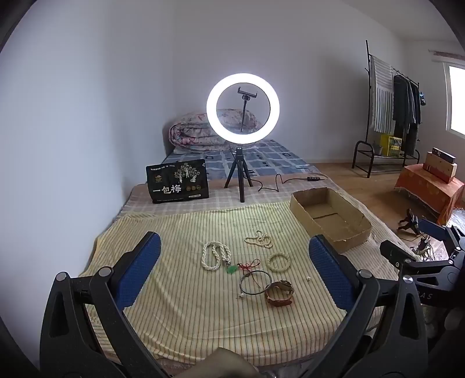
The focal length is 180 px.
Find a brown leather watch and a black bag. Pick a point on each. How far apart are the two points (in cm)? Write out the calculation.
Brown leather watch: at (283, 285), depth ~ 31.3 cm
Black bag: at (180, 180), depth ~ 65.4 cm
Difference in the image plane ~ 37.4 cm
Depth difference = 65.4 - 31.3 = 34.1 cm
Straight-line distance = sqrt(difference in the image plane**2 + depth difference**2) = sqrt(37.4**2 + 34.1**2) = 50.6 cm
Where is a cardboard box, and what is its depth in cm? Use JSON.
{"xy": [323, 213], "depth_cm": 54.7}
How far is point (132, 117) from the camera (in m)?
0.718
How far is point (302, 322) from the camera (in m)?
0.237
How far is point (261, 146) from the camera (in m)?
1.567
